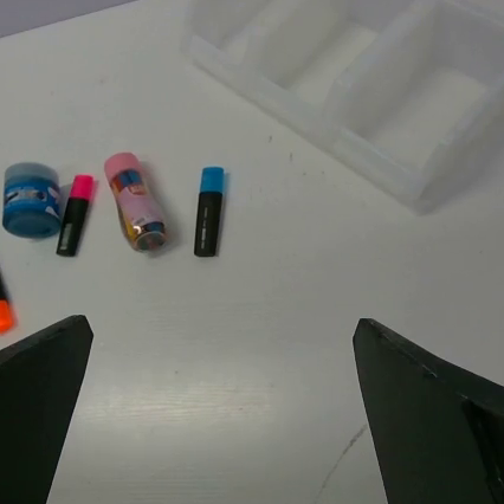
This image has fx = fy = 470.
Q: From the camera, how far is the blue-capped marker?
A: That's 21 in.
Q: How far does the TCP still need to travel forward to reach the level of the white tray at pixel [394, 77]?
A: The white tray: 15 in.
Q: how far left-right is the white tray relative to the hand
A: Best guess: 7 in right.
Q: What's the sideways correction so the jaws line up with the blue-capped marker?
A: For the blue-capped marker: 1 in left.
